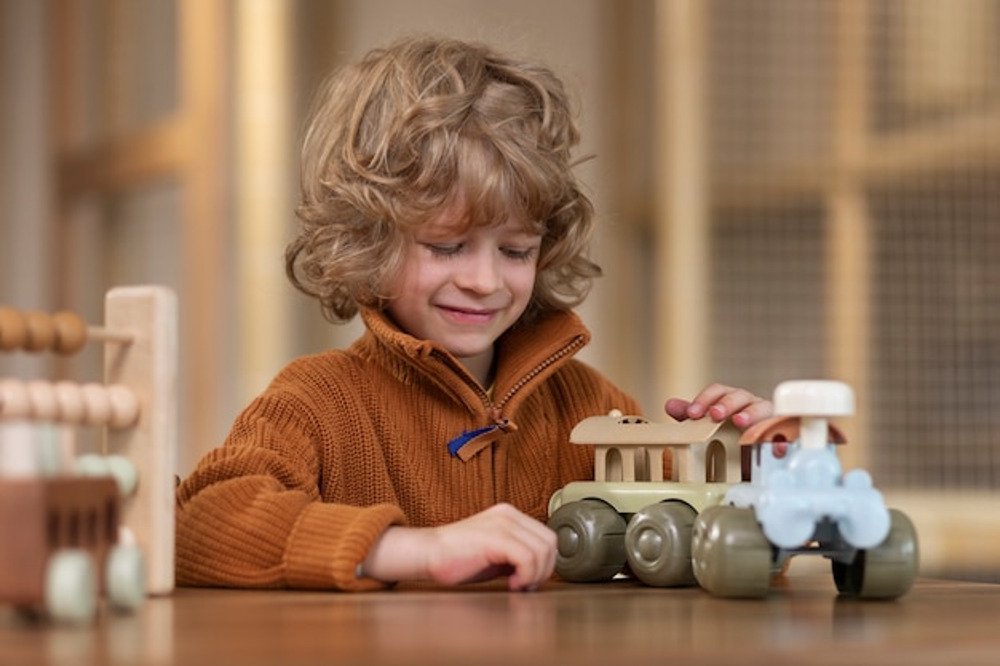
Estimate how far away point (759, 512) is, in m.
1.385
